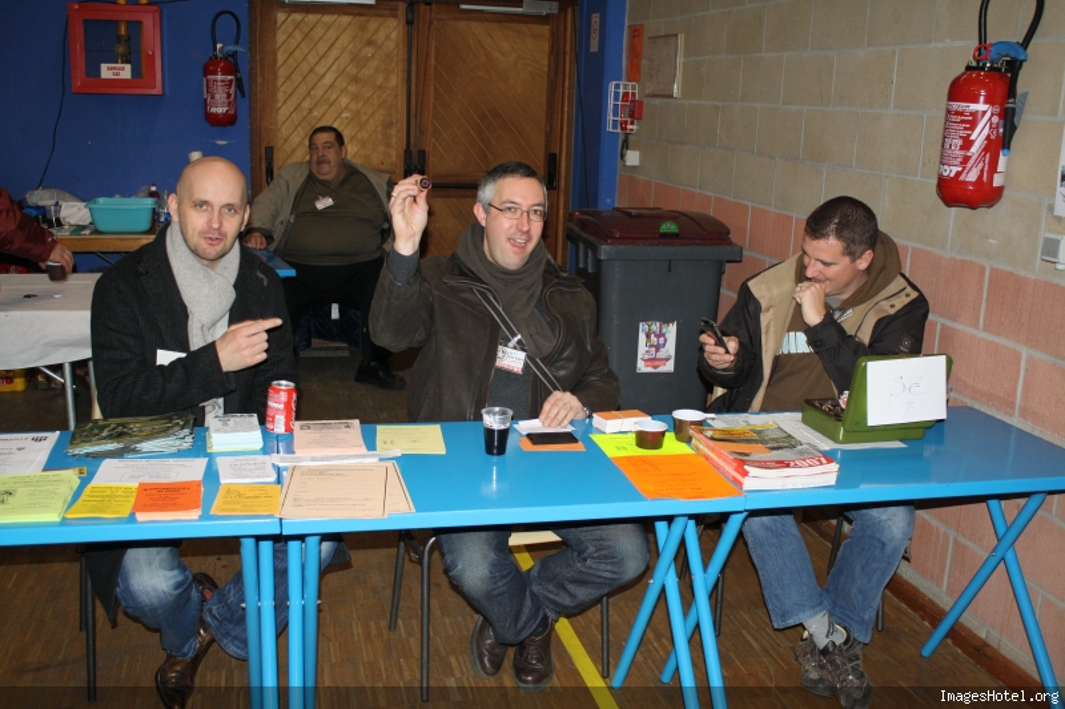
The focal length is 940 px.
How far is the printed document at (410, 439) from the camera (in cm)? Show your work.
Edges: (375, 439), (443, 439)
True span ~ 16.5 cm
Apparent span = 443 - 375 = 68 px
Depth = focal length * true span / apparent span = 940 * 16.5 / 68 = 228.1 cm
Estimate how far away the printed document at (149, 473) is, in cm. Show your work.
Edges: (96, 472), (204, 470)
True span ~ 22.8 cm
Apparent span = sqrt((204 - 96)**2 + (472 - 470)**2) = 108 px
Depth = focal length * true span / apparent span = 940 * 22.8 / 108 = 198.4 cm
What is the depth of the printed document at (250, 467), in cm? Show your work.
Edges: (217, 469), (274, 468)
True span ~ 12.1 cm
Apparent span = sqrt((274 - 217)**2 + (469 - 468)**2) = 57 px
Depth = focal length * true span / apparent span = 940 * 12.1 / 57 = 199.5 cm
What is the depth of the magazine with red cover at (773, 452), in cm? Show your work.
Edges: (691, 427), (835, 483)
True span ~ 35.1 cm
Apparent span = sqrt((835 - 691)**2 + (483 - 427)**2) = 155 px
Depth = focal length * true span / apparent span = 940 * 35.1 / 155 = 212.9 cm
